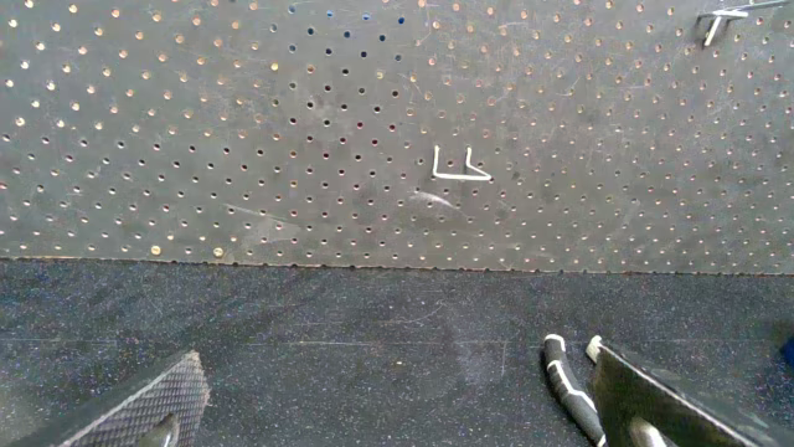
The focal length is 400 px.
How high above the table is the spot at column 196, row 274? around 0 mm
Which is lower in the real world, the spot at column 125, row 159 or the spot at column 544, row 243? the spot at column 544, row 243
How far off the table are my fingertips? around 151 mm
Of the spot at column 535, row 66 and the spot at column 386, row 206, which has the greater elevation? the spot at column 535, row 66
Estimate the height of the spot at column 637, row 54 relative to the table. around 201 mm
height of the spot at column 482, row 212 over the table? around 60 mm
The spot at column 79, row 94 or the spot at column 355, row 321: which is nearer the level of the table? the spot at column 355, row 321
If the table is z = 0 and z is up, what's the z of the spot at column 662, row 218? around 61 mm
